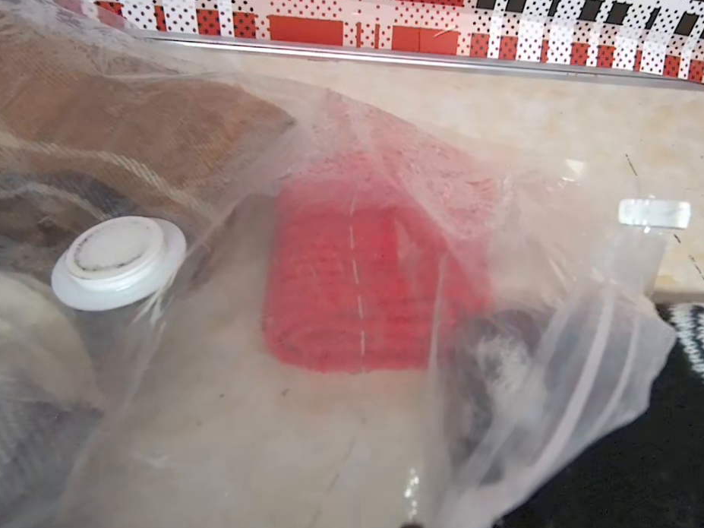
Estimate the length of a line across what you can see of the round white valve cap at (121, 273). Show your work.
Real size ≈ 3.9 cm
Opposite edges: (104, 222), (131, 303)
Size in pixels = sqrt((131 - 104)^2 + (303 - 222)^2) = 85 px
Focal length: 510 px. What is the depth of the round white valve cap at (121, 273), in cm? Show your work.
Distance from the camera = focal length * real size / size in pixels = 510 * 3.9 / 85 = 23.4 cm
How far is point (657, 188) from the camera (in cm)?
42.1
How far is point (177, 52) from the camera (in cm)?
43.2
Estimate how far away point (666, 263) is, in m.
0.369
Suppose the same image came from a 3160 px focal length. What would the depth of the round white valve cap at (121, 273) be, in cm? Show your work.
Distance from the camera = focal length * real size / size in pixels = 3160 * 3.9 / 85 = 145.0 cm
